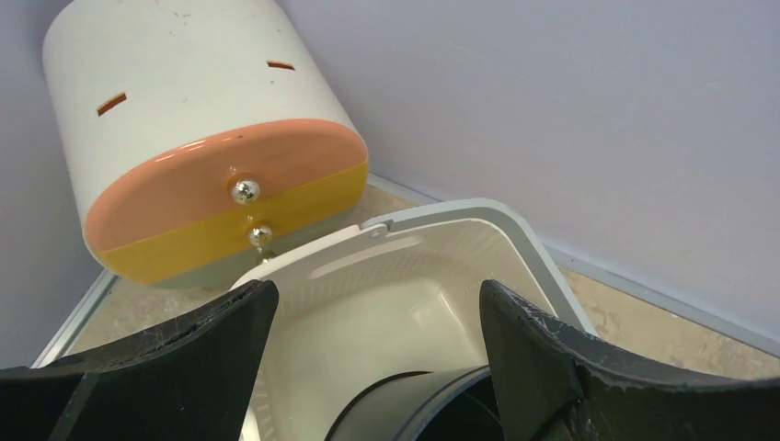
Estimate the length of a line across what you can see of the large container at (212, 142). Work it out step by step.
Actual size ≈ 19.1 cm
Edges: (67, 160), (334, 96)
Size in the image = √((334 - 67)² + (160 - 96)²) = 275 px
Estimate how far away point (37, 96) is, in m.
0.323
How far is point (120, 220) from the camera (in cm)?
25.7
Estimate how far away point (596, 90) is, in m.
0.357
